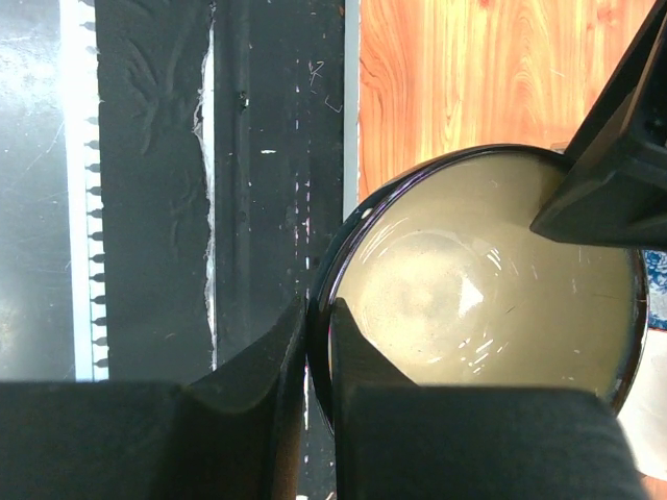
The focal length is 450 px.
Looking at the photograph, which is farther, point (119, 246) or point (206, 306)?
point (206, 306)

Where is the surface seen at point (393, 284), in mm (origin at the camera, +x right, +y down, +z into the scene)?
(25, 14, 184)

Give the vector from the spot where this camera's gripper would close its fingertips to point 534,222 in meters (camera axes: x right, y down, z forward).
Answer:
(0.080, -0.029, 0.019)

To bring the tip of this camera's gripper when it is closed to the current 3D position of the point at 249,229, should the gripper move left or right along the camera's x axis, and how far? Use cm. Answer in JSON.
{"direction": "left", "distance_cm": 4.4}

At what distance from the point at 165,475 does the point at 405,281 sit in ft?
0.522

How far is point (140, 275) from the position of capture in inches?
8.99

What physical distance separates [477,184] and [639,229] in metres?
0.051

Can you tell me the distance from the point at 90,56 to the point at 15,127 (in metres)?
0.046

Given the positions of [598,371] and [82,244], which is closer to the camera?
[598,371]

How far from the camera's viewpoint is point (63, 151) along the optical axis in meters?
0.206

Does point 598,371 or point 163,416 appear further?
point 598,371

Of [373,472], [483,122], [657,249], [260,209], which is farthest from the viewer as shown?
[483,122]

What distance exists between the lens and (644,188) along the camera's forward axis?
0.390 ft

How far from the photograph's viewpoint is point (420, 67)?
0.312 m

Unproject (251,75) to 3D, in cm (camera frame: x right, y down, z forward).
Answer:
(-4.6, -9.8, 25.0)

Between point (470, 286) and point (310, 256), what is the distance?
117 mm

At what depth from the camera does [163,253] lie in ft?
0.764

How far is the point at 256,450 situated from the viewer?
0.166ft

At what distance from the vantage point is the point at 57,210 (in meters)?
0.208

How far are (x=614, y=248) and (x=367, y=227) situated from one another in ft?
0.315

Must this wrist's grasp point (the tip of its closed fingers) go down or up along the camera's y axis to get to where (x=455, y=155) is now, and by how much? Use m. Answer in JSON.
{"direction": "up", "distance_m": 0.047}

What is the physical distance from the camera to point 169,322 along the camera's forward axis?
23.8 centimetres

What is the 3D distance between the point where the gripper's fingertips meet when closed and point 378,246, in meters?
0.037

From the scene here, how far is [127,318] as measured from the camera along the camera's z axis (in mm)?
227

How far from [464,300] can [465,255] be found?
20 millimetres

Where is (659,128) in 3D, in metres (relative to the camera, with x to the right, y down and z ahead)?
(0.068, -0.025, 0.092)

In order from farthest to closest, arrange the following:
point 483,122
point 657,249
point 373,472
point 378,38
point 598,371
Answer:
point 483,122 > point 378,38 > point 598,371 > point 657,249 > point 373,472
